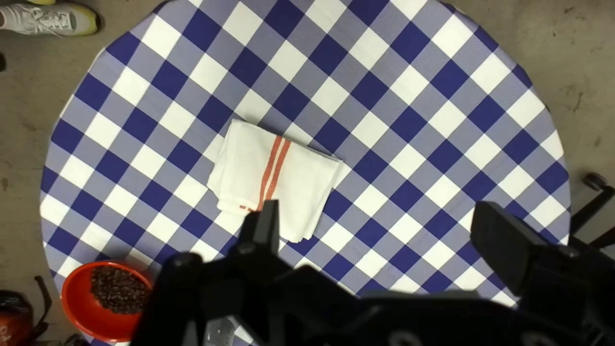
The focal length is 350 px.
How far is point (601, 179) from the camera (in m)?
1.420
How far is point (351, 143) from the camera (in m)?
0.558
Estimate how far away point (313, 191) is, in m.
0.582
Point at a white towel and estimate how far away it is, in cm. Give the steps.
Location: (305, 178)
Opposite edges: (216, 160), (324, 204)
Apparent size = √((324 - 216)² + (204 - 160)²) = 117 px
Physical size ≈ 19.1 cm
Depth = focal length × physical size / apparent size = 350 × 19.1 / 117 = 57.1 cm
